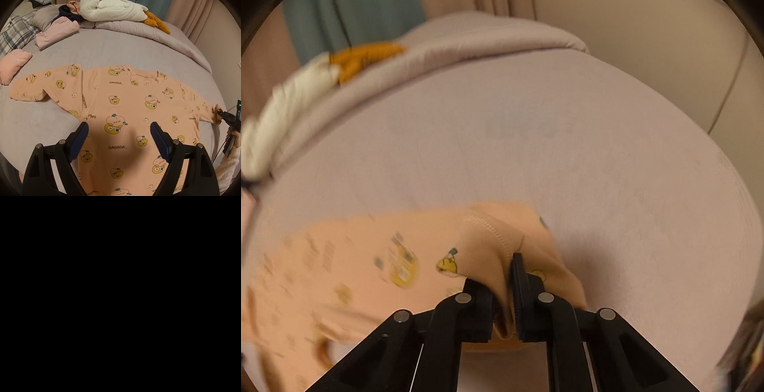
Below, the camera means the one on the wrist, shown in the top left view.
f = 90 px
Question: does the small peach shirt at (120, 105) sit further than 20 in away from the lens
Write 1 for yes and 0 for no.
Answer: 0

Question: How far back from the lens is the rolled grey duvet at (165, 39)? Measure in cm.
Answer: about 46.3 cm

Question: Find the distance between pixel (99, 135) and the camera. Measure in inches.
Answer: about 6.6 in

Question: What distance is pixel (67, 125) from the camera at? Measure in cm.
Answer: about 16.6 cm

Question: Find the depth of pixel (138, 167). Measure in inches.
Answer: about 5.8 in

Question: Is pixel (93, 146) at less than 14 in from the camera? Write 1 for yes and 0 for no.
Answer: 1

